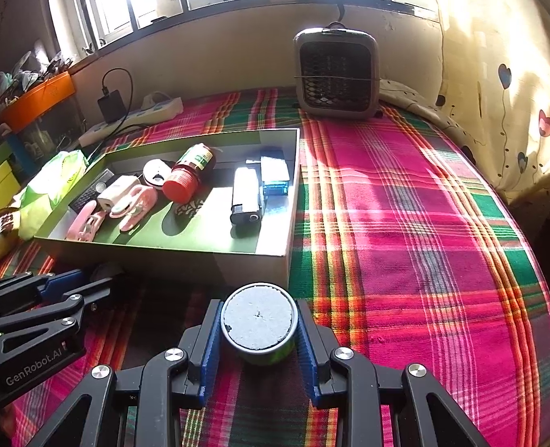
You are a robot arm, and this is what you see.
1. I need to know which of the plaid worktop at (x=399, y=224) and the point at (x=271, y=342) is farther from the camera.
The plaid worktop at (x=399, y=224)
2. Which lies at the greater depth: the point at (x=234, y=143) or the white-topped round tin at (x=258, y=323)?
The point at (x=234, y=143)
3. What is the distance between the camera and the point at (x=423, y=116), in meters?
Roughly 0.339 m
